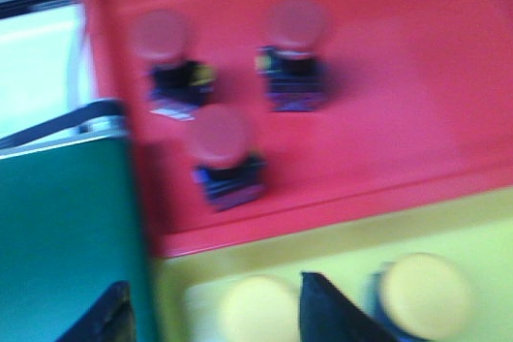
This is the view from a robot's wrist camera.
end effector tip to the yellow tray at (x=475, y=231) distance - 24.5 cm
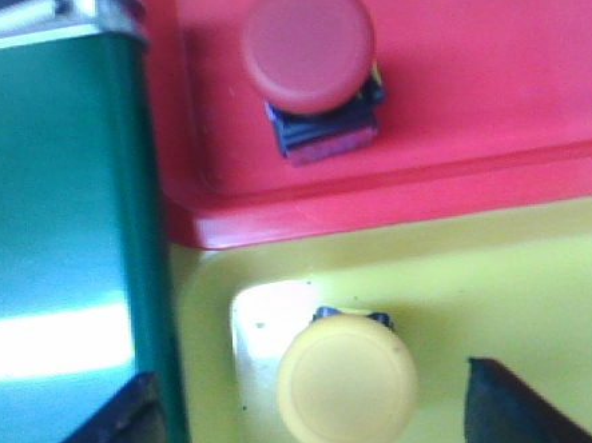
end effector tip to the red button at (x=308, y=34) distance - 11.3 cm
